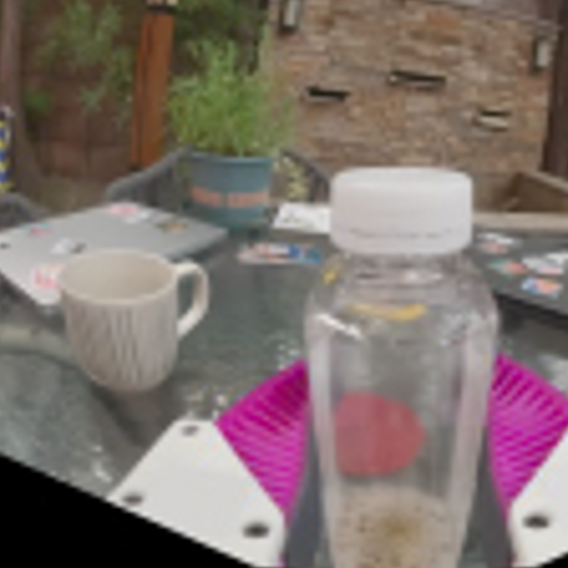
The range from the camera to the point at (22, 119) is 9.4 feet.
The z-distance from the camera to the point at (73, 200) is 10.4 feet.
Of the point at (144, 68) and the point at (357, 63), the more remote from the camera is the point at (357, 63).
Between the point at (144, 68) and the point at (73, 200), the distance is 4.6 feet.
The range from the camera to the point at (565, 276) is 1.7 feet.
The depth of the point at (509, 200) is 11.4 feet.
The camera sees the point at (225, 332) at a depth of 1.3 feet.
